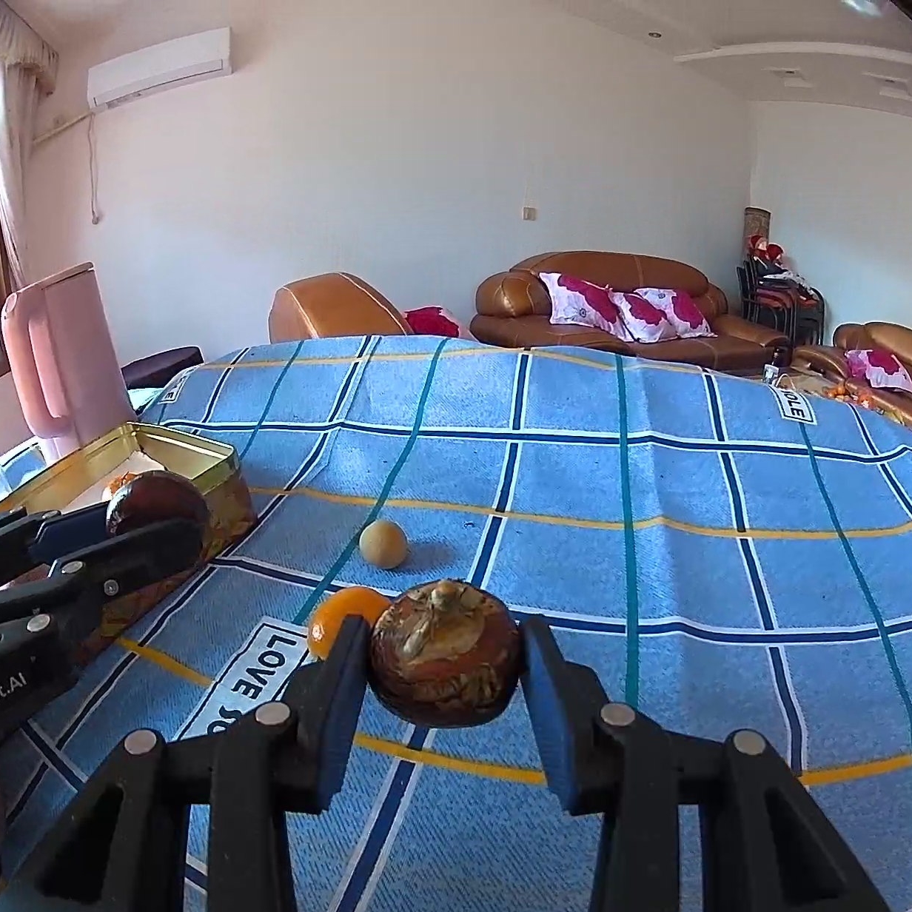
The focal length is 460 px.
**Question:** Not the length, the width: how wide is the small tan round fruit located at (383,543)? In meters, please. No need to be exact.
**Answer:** 0.03 m

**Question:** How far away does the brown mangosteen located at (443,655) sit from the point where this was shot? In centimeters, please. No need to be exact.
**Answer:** 10 cm

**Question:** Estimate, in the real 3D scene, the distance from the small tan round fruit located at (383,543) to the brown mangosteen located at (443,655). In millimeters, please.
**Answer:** 139 mm

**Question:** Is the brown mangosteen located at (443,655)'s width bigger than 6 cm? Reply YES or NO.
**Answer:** NO

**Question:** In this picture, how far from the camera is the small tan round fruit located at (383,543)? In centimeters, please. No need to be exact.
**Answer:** 24 cm

